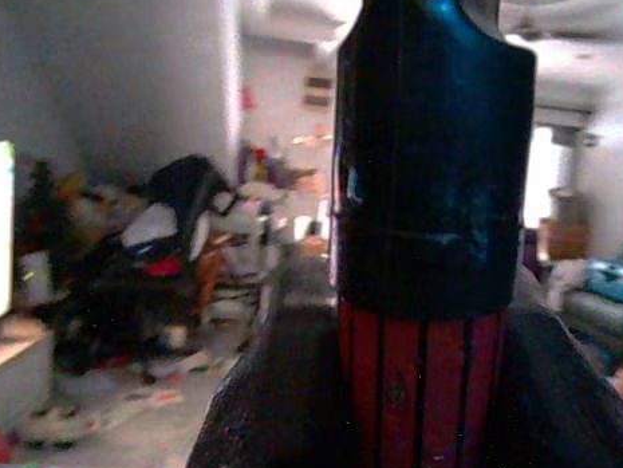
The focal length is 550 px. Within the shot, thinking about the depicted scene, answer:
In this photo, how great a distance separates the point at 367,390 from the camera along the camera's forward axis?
0.203ft

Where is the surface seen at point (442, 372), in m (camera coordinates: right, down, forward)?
(0.015, 0.015, 0.059)

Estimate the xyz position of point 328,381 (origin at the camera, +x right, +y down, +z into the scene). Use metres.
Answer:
(0.002, 0.017, 0.062)

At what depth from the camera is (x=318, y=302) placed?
71 mm

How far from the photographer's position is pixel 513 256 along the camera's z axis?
0.06 m

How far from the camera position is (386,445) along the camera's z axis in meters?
0.06

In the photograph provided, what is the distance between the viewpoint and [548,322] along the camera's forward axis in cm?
6.5

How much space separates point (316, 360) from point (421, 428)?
0.01 m

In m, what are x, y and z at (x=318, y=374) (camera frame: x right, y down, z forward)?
(0.001, 0.016, 0.062)

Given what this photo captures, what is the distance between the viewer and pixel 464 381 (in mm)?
59

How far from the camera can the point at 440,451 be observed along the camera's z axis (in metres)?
0.06

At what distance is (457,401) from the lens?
2.35 inches

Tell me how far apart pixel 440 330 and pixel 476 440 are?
1.5cm

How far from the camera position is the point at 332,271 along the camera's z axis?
65mm

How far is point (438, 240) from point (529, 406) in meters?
0.02
